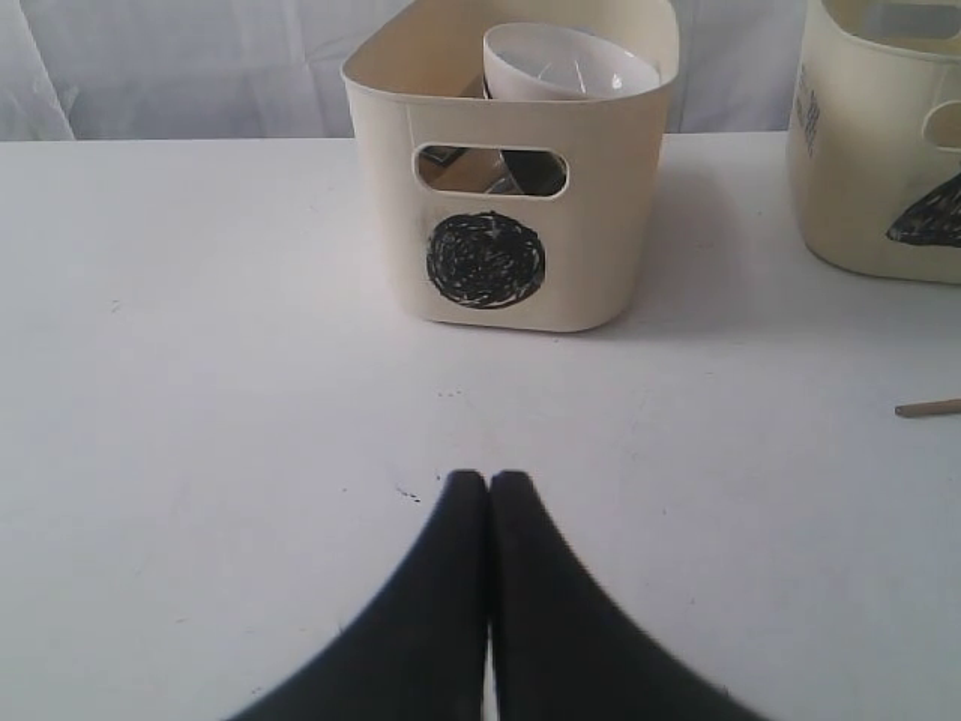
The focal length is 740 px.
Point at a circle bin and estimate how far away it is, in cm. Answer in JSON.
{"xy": [478, 259], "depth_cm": 40.5}
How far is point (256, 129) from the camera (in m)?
0.763
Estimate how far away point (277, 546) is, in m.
0.314
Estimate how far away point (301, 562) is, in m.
0.307
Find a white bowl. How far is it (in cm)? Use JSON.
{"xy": [535, 60], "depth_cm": 48.0}
